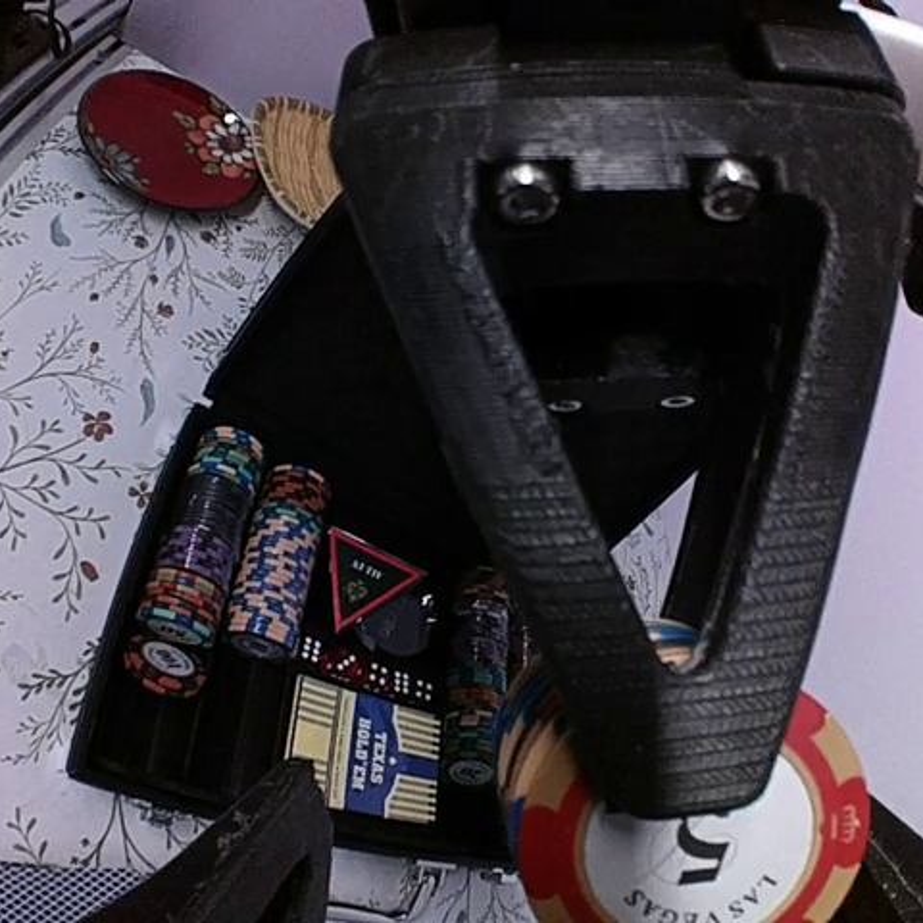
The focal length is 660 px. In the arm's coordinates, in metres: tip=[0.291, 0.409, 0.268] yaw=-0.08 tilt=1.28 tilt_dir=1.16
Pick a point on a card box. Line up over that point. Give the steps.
Card box: pixel (356, 747)
Where the gripper would land: (137, 824)
Offset right in the image ≈ 0.098 m
Offset up in the image ≈ 0.064 m
Image right, in the arm's axes = (cos(yaw), sin(yaw)) = (cos(-0.08), sin(-0.08)) = (0.997, -0.080)
Image up, in the arm's axes = (-sin(yaw), cos(yaw)) = (0.080, 0.997)
Move = offset right × image right + offset up × image up = 0.098 × (0.997, -0.080) + 0.064 × (0.080, 0.997) = (0.103, 0.056) m
Target = tip + move = (0.291, 0.409) + (0.103, 0.056) = (0.394, 0.465) m
Length of the move = √(0.103² + 0.056²) = 0.117 m
Lined up before the move (within 0.02 m)? 0.117 ≥ 0.02, so no
